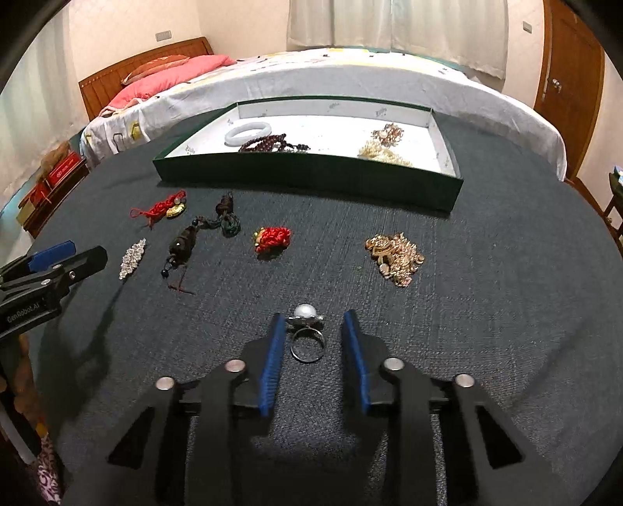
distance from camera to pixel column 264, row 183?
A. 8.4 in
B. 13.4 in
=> A.
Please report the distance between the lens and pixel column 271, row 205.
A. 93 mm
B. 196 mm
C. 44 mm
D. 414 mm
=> B.
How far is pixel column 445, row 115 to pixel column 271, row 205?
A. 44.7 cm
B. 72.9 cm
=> A.
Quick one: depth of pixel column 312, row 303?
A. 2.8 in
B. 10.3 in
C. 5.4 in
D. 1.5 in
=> C.
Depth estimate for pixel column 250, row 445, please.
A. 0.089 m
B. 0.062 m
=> A.
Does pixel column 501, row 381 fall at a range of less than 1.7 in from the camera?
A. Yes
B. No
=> B.
